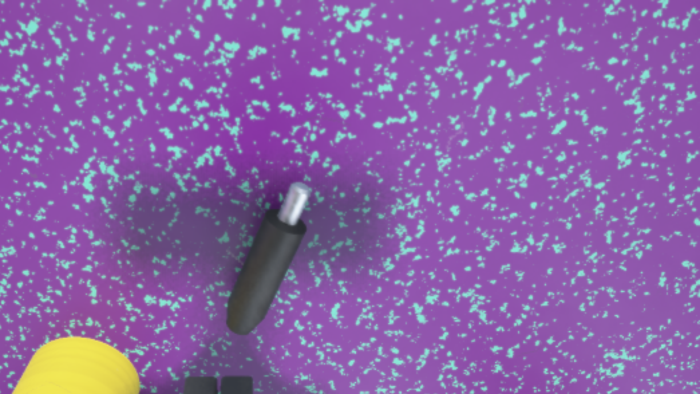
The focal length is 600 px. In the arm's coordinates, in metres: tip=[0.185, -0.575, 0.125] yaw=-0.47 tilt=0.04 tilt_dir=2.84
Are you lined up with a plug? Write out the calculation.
Plug: pixel (268, 261)
Spot straight below the gripper: (233, 290)
Gap right in the picture ≈ 0.009 m
Gap up in the picture ≈ 0.013 m
Picture right, in the arm's axes = (cos(yaw), sin(yaw)) = (cos(-0.47), sin(-0.47)) = (0.892, -0.453)
Picture up, in the arm's axes = (-sin(yaw), cos(yaw)) = (0.453, 0.892)
Move = gap right · picture right + gap up · picture up = 0.009 · (0.892, -0.453) + 0.013 · (0.453, 0.892) = (0.014, 0.008) m
Target = tip + move = (0.185, -0.575) + (0.014, 0.008) = (0.199, -0.567) m
Length of the move = √(0.014² + 0.008²) = 0.016 m
Lined up (within 0.02 m)? 0.016 < 0.02, so yes
